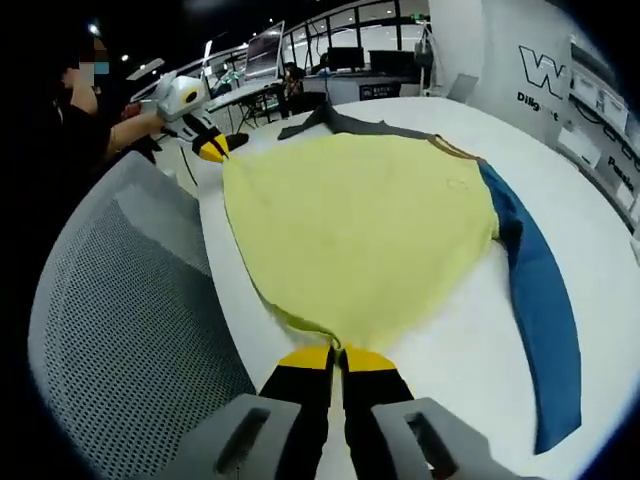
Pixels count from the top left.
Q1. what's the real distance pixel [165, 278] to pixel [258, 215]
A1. 5.8 inches

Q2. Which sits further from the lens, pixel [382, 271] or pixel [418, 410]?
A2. pixel [382, 271]

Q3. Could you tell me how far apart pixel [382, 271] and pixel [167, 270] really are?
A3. 10.2 inches

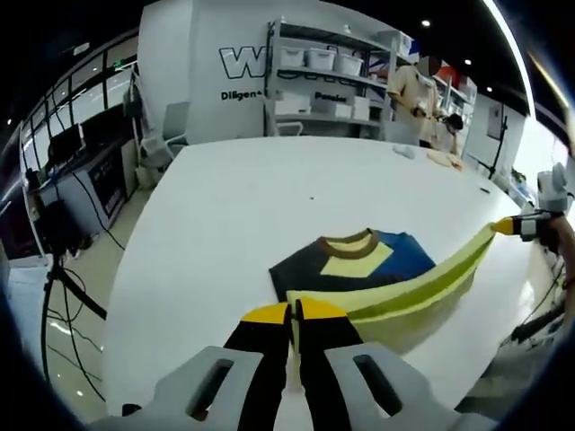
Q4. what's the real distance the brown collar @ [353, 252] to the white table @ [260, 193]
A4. 11.3 inches

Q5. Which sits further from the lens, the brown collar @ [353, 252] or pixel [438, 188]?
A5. pixel [438, 188]

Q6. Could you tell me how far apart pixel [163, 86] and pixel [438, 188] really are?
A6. 101.7 inches

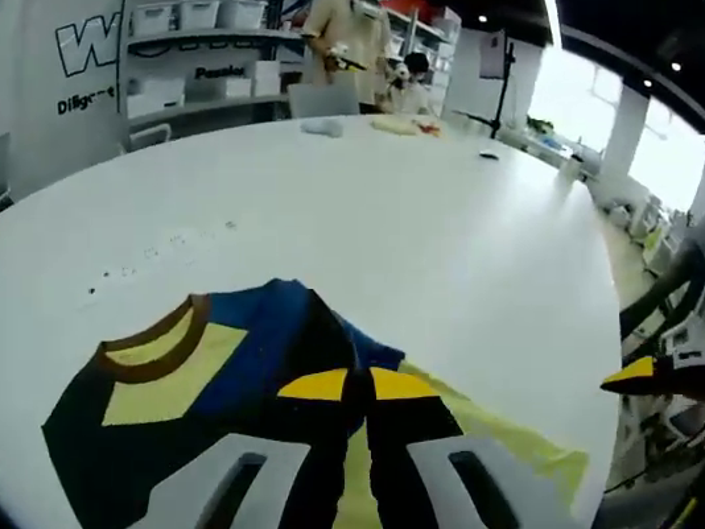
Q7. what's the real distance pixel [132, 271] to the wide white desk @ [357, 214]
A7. 13.8 inches

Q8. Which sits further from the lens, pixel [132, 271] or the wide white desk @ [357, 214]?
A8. the wide white desk @ [357, 214]

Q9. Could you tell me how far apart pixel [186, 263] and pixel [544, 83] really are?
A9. 222.2 inches

